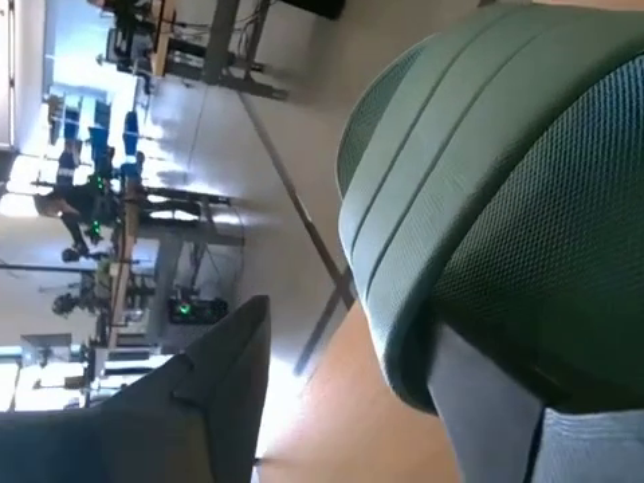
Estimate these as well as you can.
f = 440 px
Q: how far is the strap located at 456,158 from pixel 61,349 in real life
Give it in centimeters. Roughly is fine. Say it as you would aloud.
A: Four hundred sixty-nine centimetres
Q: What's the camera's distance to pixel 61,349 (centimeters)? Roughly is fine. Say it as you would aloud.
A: Three hundred ninety-six centimetres
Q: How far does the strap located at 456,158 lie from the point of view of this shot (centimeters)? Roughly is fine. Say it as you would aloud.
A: Nine centimetres
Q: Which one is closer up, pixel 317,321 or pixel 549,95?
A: Pixel 549,95
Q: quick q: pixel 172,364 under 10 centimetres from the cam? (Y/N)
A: Y
